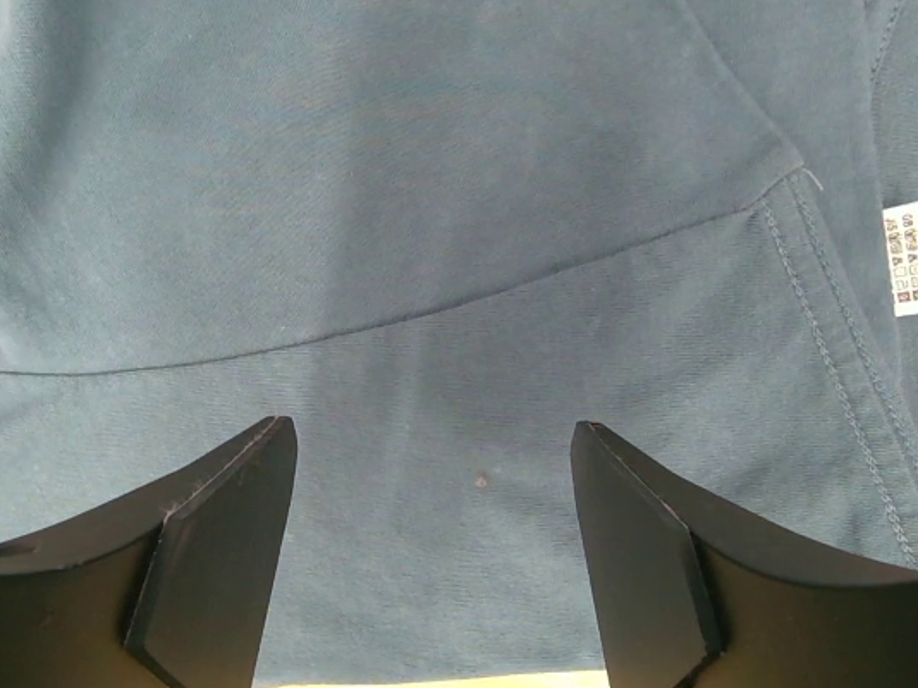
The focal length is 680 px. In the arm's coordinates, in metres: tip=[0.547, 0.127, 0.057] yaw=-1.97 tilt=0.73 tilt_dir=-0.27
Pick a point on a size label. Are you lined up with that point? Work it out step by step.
Size label: pixel (908, 255)
Where the gripper would land if lowered straight down: (444, 402)
Offset right in the image ≈ 0.114 m
Offset up in the image ≈ 0.041 m
Image right, in the arm's axes = (cos(yaw), sin(yaw)) = (cos(-1.97), sin(-1.97)) = (-0.389, -0.921)
Image up, in the arm's axes = (-sin(yaw), cos(yaw)) = (0.921, -0.389)
Move = offset right × image right + offset up × image up = 0.114 × (-0.389, -0.921) + 0.041 × (0.921, -0.389) = (-0.007, -0.121) m
New position = tip + move = (0.547, 0.127) + (-0.007, -0.121) = (0.540, 0.006) m
Distance to move = √((-0.007)² + (-0.121)²) = 0.121 m
Lined up (within 0.02 m)? 0.121 ≥ 0.02, so no
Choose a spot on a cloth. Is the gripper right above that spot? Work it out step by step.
Cloth: pixel (404, 202)
Where the gripper would land if lowered straight down: (444, 402)
Offset right in the image ≈ -0.010 m
Offset up in the image ≈ 0.053 m
Image right, in the arm's axes = (cos(yaw), sin(yaw)) = (cos(-1.97), sin(-1.97)) = (-0.389, -0.921)
Image up, in the arm's axes = (-sin(yaw), cos(yaw)) = (0.921, -0.389)
Move = offset right × image right + offset up × image up = -0.010 × (-0.389, -0.921) + 0.053 × (0.921, -0.389) = (0.053, -0.011) m
New position = tip + move = (0.547, 0.127) + (0.053, -0.011) = (0.600, 0.116) m
Distance to move = √(0.053² + (-0.011)²) = 0.054 m
Lined up (within 0.02 m)? 0.054 ≥ 0.02, so no
